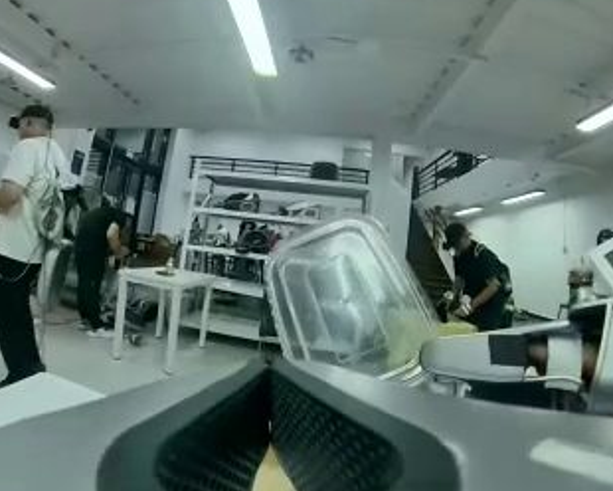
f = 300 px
how much farther pixel (167,56) is than pixel (372,6) (feet)	2.3
viewer distance to pixel (123,119) (feet)	12.0
deeper object, pixel (461,117) vs pixel (289,6)	pixel (461,117)
d(pixel (283,66), pixel (505,103)) (feet)	7.9
pixel (505,103) depth (from camera) (feet)	9.0
pixel (283,66) depth (feet)	8.7
